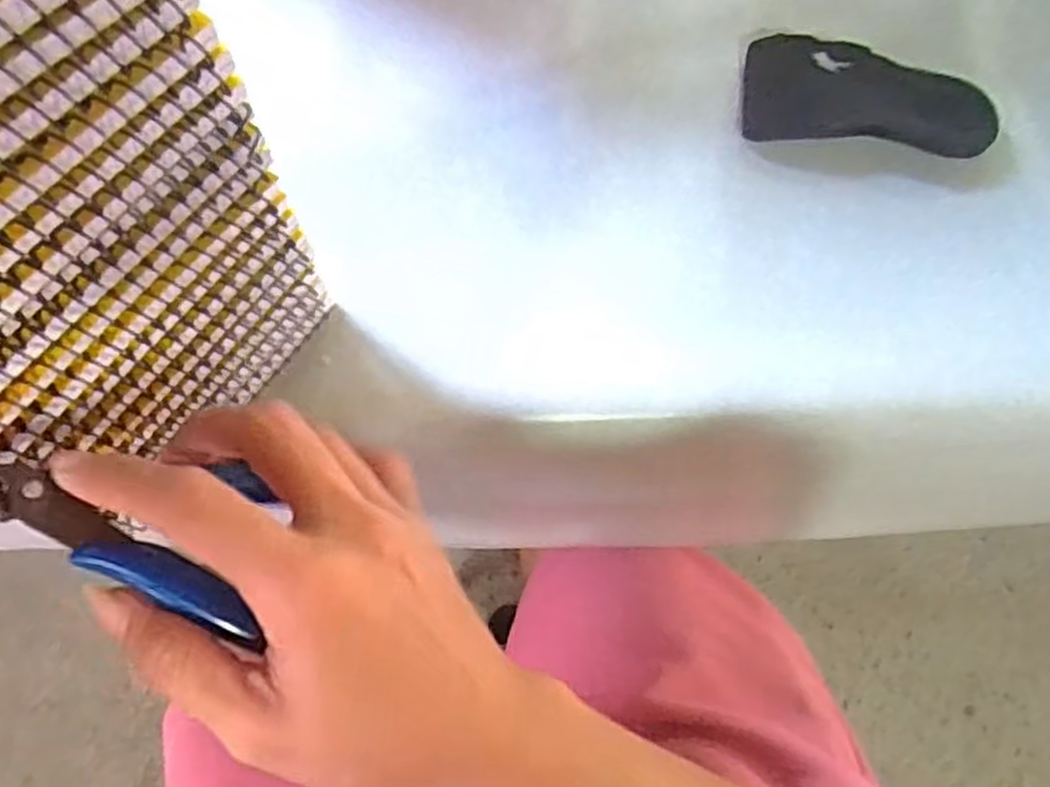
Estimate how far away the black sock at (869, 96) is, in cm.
38.8
